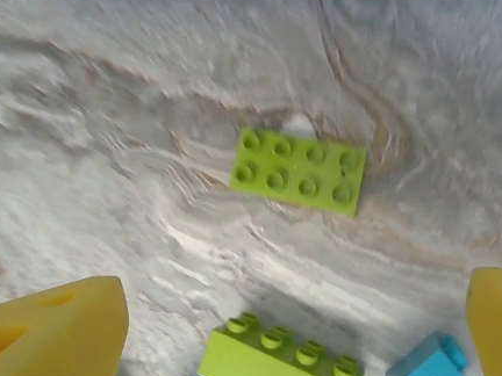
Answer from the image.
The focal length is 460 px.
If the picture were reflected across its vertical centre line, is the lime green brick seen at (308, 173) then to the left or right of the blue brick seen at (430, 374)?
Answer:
right
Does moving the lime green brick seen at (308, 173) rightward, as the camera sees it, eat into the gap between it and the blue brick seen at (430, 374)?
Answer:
yes
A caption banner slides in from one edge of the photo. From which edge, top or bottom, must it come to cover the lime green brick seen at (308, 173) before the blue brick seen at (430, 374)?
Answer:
top
